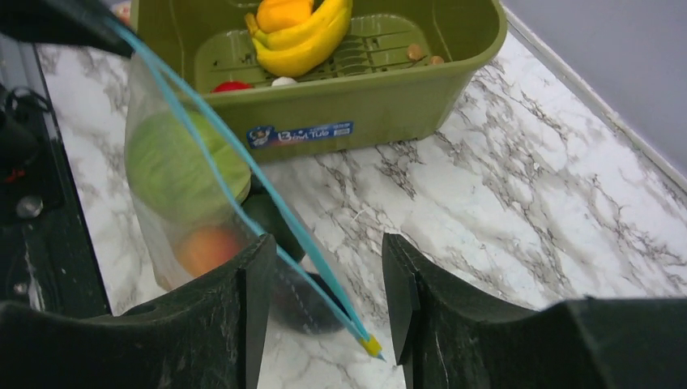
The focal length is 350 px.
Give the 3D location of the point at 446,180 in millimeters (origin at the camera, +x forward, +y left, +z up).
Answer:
(474, -136, 22)

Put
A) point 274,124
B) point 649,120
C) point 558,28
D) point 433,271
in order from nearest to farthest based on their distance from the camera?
1. point 433,271
2. point 274,124
3. point 649,120
4. point 558,28

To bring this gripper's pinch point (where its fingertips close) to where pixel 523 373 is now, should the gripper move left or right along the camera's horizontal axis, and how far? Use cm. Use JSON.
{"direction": "right", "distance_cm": 2.9}

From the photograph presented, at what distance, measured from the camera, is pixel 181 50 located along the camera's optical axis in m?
0.47

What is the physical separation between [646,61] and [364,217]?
1.456ft

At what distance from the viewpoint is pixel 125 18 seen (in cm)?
58.9

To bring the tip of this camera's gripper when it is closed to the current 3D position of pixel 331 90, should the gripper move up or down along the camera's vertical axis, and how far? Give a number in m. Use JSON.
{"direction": "up", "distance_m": 0.117}

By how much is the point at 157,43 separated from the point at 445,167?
15.30 inches

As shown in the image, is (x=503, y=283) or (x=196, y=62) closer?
(x=503, y=283)

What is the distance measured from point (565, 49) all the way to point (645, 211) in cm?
28.3

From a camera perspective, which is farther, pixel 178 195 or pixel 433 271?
pixel 178 195

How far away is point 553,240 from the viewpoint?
44.3 cm

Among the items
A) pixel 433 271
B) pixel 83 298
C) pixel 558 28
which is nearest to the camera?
pixel 433 271

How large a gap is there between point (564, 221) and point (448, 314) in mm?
470

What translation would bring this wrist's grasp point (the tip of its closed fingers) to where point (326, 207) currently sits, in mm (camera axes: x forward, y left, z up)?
(302, 18, 4)

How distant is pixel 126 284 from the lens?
1.322 feet

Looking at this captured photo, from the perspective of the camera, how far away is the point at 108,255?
0.42 m

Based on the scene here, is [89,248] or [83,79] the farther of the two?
[83,79]

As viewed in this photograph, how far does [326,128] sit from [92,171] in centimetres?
32.3

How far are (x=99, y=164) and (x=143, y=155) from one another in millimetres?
323

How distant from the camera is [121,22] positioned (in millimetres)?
185

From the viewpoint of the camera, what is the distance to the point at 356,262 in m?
0.42

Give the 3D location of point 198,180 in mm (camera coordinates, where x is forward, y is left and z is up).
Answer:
(219, 92, 10)

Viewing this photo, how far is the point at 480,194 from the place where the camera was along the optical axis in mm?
467

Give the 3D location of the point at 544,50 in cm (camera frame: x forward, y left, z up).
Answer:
(58.2, -33.3, 24.5)

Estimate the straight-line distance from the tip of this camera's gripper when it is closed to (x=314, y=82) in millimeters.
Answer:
212

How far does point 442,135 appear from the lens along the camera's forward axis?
0.50m
